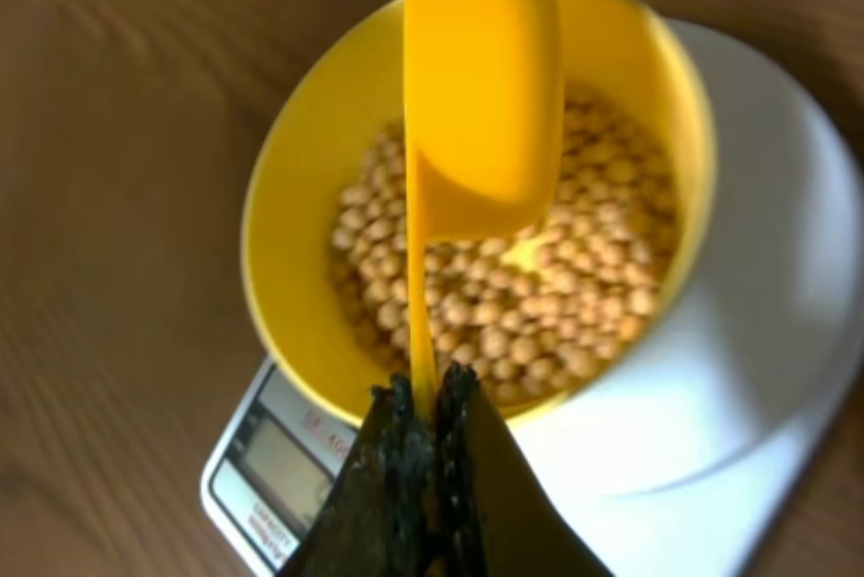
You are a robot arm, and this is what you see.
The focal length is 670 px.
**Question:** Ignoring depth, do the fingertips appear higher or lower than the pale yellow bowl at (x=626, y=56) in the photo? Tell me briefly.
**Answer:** In the photo, the fingertips appear lower than the pale yellow bowl at (x=626, y=56).

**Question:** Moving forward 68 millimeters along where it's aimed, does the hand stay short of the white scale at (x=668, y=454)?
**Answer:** No

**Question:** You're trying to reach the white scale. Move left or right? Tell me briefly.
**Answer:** Looks like right.

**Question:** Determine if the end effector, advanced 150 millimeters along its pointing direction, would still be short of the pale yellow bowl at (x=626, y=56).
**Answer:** No

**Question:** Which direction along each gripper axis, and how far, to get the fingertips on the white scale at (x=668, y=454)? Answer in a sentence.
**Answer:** It's 61 millimeters right, 49 millimeters down and 48 millimeters forward.

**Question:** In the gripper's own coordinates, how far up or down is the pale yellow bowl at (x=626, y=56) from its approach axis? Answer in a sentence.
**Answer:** Move 36 millimeters up.

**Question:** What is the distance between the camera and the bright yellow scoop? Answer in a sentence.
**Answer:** That's 118 millimeters.

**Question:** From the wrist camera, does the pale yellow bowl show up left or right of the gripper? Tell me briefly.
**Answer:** Right, judging by the image.

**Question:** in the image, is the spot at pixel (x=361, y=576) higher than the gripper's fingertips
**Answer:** No.

